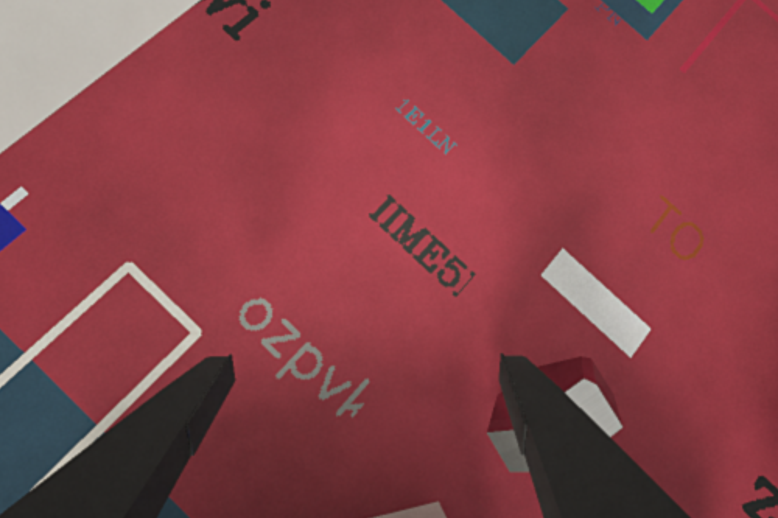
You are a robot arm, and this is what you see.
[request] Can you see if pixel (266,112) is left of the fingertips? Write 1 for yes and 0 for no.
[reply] 1
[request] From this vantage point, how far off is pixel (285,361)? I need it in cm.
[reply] 13.2 cm.
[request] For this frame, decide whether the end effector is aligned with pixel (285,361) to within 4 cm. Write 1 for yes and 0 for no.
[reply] 1
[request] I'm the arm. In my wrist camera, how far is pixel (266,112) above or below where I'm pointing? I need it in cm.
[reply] 5.8 cm up.
